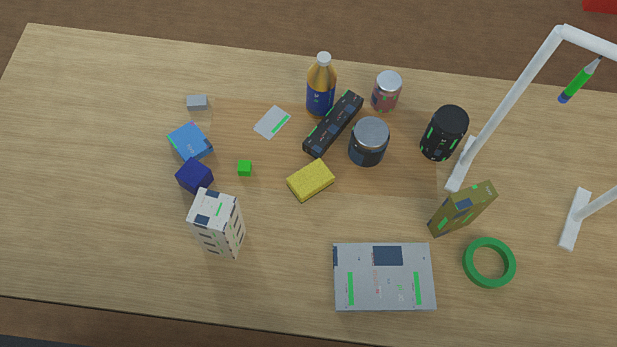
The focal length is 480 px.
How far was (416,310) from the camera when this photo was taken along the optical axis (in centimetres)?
99.1

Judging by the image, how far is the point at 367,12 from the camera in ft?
7.789

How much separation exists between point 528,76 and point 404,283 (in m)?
0.461

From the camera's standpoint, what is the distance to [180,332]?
5.628 feet

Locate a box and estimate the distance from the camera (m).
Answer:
(190, 142), 1.109 m

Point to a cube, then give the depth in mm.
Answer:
(244, 168), 1085 mm

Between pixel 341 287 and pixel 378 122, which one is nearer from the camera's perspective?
pixel 341 287

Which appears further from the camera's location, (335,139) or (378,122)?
(335,139)

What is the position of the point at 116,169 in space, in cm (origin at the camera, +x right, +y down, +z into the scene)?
(-43.7, -0.9, 110.4)

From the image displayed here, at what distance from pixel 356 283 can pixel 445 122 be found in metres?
0.388

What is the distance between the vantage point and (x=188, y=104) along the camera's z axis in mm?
1157

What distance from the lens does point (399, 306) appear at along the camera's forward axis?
971mm

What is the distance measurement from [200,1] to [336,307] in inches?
74.05

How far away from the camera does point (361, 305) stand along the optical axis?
0.970 meters

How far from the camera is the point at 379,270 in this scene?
1001mm

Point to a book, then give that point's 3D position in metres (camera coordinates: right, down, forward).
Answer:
[383,277], at (0.153, 0.214, 0.995)

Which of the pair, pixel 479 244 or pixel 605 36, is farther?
pixel 605 36

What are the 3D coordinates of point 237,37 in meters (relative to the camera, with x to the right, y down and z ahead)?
(-0.333, -0.641, 2.283)

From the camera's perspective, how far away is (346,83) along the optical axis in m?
1.226

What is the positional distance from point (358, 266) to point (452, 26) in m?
1.733
